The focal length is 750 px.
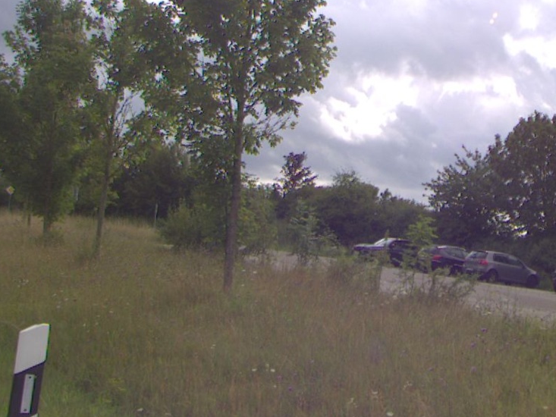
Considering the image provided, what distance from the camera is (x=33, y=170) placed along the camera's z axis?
23207mm

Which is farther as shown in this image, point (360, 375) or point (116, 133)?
point (116, 133)

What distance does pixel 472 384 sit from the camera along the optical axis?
6826mm

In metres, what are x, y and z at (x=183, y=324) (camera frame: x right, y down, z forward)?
(-1.20, 1.46, 9.93)

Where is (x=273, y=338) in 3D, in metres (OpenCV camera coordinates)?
(-0.04, 1.56, 9.34)

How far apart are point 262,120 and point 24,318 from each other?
15.1 feet

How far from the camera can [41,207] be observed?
78.3 ft

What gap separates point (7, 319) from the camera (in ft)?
34.7

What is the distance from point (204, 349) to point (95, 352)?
124cm

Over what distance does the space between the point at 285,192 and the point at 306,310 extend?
5852cm

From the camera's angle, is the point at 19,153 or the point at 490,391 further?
the point at 19,153

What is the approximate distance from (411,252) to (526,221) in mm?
31011

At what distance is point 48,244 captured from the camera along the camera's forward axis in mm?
21496

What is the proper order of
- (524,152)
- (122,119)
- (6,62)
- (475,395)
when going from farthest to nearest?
(524,152) → (6,62) → (122,119) → (475,395)

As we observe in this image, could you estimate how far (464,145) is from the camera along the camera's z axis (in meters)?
48.5

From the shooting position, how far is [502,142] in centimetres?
4334

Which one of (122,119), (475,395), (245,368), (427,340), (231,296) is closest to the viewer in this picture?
(475,395)

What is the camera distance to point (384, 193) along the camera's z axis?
2218 inches

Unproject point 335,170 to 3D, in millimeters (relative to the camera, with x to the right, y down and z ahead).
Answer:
(4401, -2748, 55984)

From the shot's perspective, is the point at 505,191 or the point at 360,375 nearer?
the point at 360,375

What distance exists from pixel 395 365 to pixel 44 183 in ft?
59.0

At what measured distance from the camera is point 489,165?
150ft

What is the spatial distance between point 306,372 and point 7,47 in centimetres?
1938
